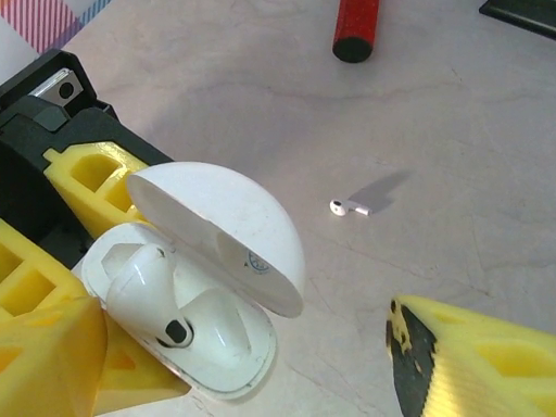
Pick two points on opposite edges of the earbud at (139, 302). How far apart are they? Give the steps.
Actual size ~ 1.5 cm
Endpoints: (107, 312), (174, 293)
Size in the image = sqrt((174 - 107)**2 + (312 - 293)**2) = 70 px
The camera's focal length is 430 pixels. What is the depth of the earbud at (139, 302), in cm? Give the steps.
Distance = focal length * actual size / size in the image = 430 * 1.5 / 70 = 9.2 cm
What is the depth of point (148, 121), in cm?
49.5
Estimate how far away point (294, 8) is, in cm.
51.3
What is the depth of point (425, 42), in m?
0.419
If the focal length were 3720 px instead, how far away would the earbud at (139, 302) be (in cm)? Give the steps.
Distance = focal length * actual size / size in the image = 3720 * 1.5 / 70 = 79.7 cm
